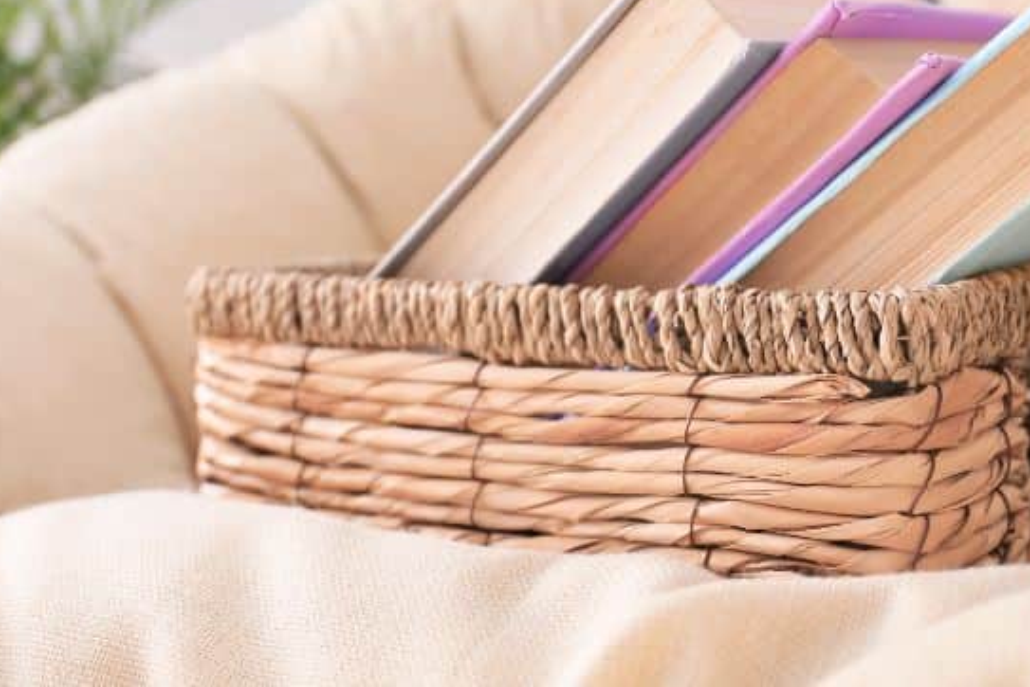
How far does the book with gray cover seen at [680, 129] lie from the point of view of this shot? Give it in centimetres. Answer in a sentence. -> In this image, the depth of the book with gray cover seen at [680, 129] is roughly 71.7cm.
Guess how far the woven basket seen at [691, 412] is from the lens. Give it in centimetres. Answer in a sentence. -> In this image, the depth of the woven basket seen at [691, 412] is roughly 69.0cm.
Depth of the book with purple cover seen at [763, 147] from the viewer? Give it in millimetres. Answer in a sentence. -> The book with purple cover seen at [763, 147] appears at a camera distance of 731mm.
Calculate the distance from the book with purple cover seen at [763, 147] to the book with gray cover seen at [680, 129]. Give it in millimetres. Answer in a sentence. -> The actual distance between the book with purple cover seen at [763, 147] and the book with gray cover seen at [680, 129] is close to 27mm.
